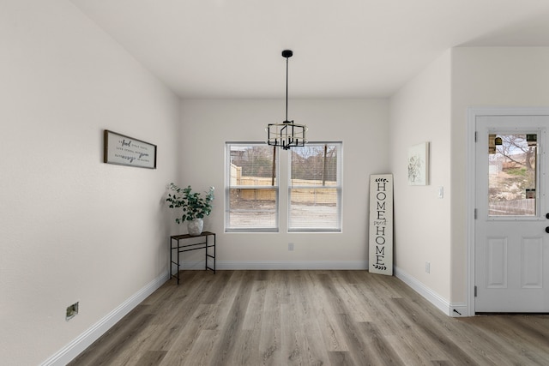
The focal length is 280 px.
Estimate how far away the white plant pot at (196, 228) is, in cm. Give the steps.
Edges: (195, 218), (195, 235)
Physical size ≈ 25.4 cm
Apparent size = 235 − 218 = 17 px
Depth = focal length × physical size / apparent size = 280 × 25.4 / 17 = 418.4 cm
